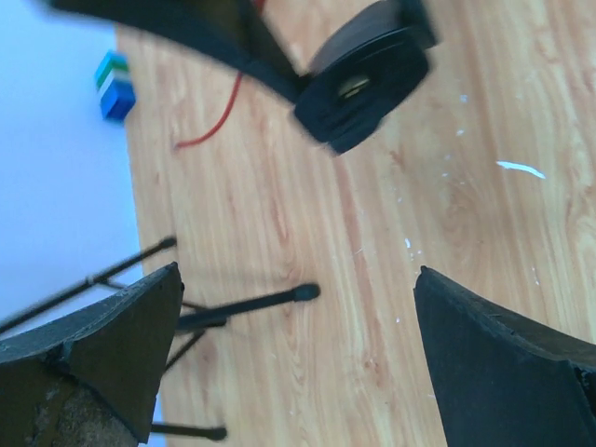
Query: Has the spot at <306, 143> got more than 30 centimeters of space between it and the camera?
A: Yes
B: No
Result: A
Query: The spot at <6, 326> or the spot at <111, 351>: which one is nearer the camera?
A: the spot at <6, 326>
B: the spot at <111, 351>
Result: B
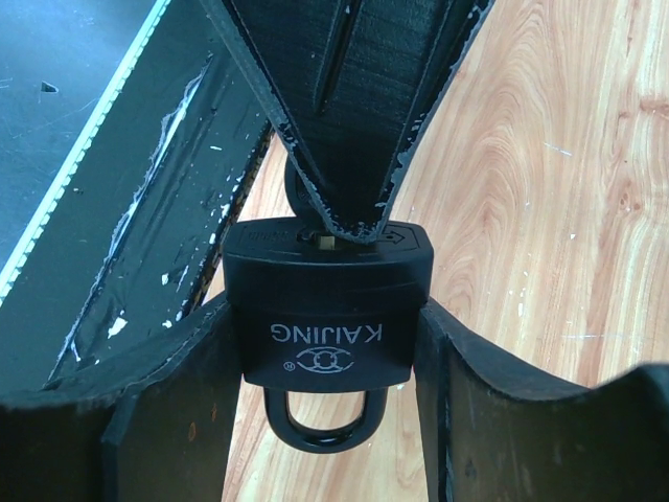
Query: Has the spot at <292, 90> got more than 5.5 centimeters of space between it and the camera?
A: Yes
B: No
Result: A
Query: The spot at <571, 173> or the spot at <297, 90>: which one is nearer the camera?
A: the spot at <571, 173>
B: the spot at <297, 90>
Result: B
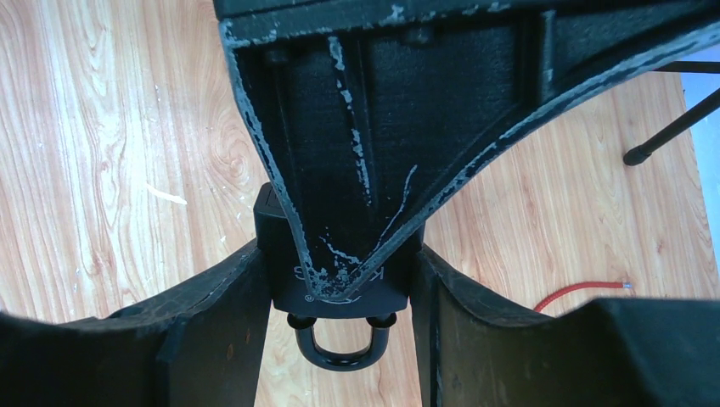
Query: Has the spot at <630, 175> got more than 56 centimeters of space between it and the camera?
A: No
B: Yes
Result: A
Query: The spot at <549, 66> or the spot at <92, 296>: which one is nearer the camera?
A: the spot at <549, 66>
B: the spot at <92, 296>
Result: A
